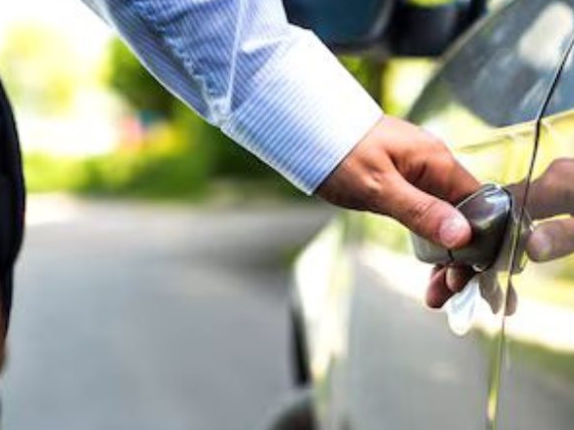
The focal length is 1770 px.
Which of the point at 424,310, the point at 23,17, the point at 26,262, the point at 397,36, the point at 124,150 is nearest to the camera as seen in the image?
the point at 424,310

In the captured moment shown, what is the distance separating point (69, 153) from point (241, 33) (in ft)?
126

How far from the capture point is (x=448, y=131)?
2.26m

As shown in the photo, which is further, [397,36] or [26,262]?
[26,262]

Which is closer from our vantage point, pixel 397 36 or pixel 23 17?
pixel 397 36

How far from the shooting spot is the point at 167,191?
2978 cm

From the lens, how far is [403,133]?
1708mm

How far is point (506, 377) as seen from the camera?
1.76 m

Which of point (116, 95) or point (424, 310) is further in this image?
point (116, 95)

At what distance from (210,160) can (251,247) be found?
12.6 m

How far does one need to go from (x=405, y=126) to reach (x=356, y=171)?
69mm

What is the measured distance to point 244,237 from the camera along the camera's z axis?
1830 centimetres

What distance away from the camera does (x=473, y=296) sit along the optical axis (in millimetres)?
1890

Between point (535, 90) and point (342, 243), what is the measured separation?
137 cm

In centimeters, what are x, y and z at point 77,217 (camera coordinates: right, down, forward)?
(-288, 3, 2449)

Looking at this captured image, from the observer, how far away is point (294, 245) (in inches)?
637

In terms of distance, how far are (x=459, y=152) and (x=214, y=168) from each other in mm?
27058

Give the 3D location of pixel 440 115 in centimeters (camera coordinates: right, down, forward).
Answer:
(21, -13, 237)

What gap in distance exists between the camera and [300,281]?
391 centimetres

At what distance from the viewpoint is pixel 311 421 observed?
11.2ft

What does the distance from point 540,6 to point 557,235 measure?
40cm

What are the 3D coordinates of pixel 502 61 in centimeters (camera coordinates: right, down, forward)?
(25, -18, 204)

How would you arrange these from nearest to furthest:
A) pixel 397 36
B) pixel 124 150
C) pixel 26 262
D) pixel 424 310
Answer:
pixel 424 310 → pixel 397 36 → pixel 26 262 → pixel 124 150
